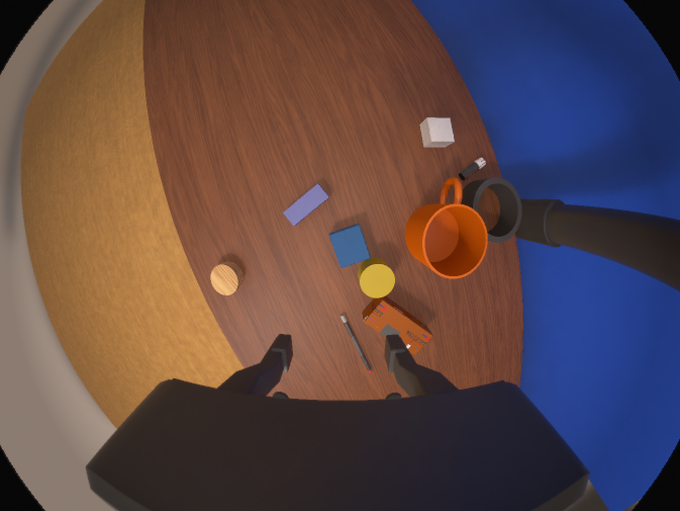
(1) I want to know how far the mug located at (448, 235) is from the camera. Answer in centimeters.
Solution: 33.5 cm.
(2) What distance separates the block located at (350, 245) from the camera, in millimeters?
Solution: 318 mm.
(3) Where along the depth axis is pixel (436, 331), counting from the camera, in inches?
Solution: 14.6 in.
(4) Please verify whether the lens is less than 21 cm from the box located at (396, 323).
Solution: Nope.
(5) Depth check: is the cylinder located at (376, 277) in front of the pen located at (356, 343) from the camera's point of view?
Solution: Yep.
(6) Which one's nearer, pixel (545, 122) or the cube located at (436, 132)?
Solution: The cube located at (436, 132).
